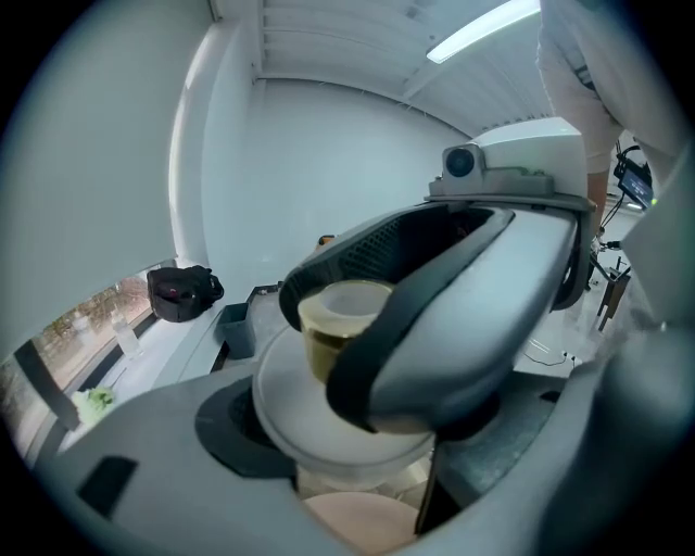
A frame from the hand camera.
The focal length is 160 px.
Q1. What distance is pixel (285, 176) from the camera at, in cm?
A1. 173.6

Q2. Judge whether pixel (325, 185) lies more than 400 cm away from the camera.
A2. Nope

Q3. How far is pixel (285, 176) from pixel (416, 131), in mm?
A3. 2270

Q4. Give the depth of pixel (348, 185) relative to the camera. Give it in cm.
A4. 203.6

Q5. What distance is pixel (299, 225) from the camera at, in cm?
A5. 197.4

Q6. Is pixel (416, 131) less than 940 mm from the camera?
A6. Nope

